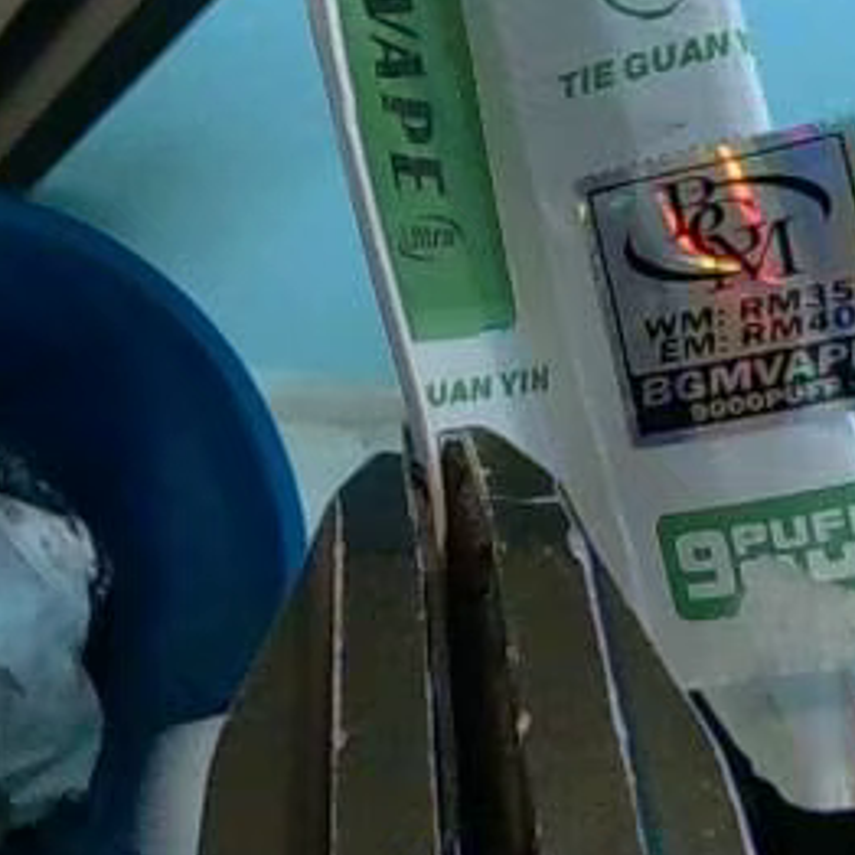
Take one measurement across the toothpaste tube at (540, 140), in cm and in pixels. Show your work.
True size ~ 3.9 cm
Edges: (352, 188), (757, 87)
Apparent size = sqrt((757 - 352)**2 + (188 - 87)**2) = 417 px
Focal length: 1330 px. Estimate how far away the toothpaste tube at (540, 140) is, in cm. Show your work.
Depth = focal length * true size / apparent size = 1330 * 3.9 / 417 = 12.4 cm
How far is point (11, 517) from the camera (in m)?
0.626
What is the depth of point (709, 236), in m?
0.119
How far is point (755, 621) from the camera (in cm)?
11.7
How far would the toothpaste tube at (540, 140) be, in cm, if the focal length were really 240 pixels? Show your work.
Depth = focal length * true size / apparent size = 240 * 3.9 / 417 = 2.2 cm
